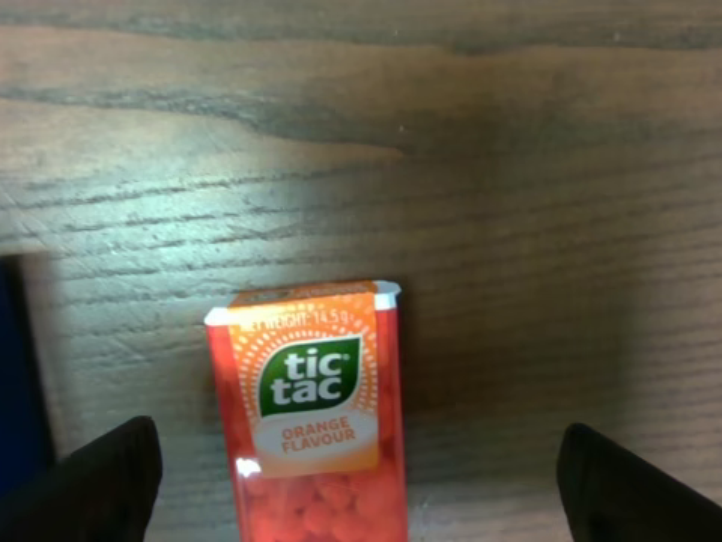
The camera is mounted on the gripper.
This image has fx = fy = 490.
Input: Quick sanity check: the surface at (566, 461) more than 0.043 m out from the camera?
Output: yes
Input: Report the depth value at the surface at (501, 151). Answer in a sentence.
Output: The surface at (501, 151) sits about 0.109 m away.
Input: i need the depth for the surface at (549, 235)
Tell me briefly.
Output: 0.113 m.
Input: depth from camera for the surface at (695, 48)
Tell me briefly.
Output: Around 0.107 m.
